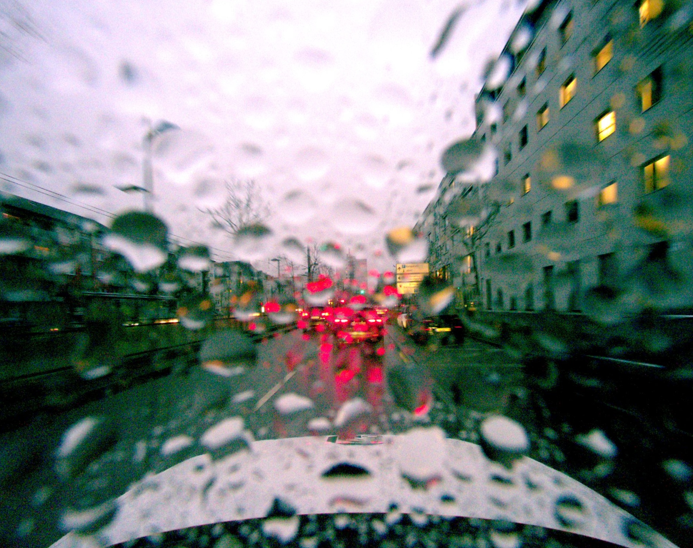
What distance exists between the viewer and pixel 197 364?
933 cm

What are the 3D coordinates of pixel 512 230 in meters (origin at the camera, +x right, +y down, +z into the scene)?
(13.69, -3.46, 28.32)

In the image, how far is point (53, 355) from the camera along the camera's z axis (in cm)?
598

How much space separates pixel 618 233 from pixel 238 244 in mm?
18213

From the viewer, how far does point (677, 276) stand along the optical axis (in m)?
13.1

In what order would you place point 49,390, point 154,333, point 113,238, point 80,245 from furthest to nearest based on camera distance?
point 113,238 → point 80,245 → point 154,333 → point 49,390

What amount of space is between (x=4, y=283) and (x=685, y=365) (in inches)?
2179

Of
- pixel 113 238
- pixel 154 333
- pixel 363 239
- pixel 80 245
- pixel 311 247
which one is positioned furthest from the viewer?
pixel 113 238

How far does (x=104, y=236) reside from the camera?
54911 mm

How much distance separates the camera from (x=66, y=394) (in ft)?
18.3

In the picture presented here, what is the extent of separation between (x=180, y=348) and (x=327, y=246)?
33.1 metres

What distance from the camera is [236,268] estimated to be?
17085 millimetres

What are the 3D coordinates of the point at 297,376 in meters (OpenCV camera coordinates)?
(-1.11, 2.30, 7.56)

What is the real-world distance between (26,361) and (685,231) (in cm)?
1956

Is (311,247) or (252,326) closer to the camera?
(252,326)

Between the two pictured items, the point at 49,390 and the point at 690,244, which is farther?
the point at 690,244

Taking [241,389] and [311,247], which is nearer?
[241,389]

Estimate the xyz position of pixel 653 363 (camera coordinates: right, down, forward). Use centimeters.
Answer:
(247, 71, 266)

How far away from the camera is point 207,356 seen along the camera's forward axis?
33.7 feet

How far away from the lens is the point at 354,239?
1124 inches

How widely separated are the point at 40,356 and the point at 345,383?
7604 millimetres

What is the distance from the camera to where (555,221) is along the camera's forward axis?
70.9ft

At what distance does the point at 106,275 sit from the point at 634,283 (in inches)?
2547
